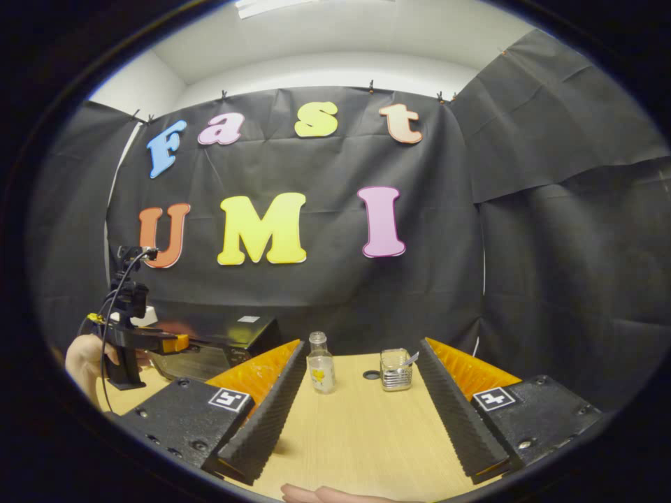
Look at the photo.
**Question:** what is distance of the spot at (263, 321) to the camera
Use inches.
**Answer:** 22.1 inches

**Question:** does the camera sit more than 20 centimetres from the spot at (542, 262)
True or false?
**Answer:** true

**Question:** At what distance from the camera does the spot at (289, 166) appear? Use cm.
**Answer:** 84.5 centimetres

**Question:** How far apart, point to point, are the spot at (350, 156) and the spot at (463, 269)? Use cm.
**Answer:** 69.6 centimetres

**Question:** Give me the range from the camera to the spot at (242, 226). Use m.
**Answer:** 0.813 metres

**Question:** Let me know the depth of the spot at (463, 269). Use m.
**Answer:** 0.790 metres

